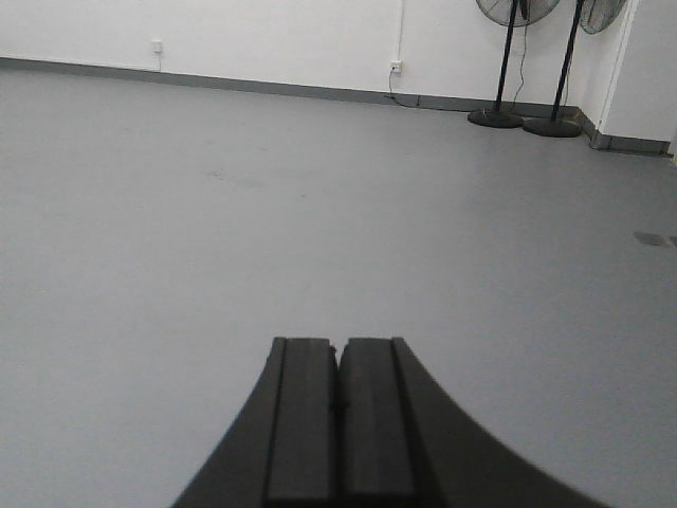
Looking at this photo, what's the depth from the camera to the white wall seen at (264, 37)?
3.99 metres or so.

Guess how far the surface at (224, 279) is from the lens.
I'd say 1.75 metres.

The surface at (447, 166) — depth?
The depth is 2.82 metres.

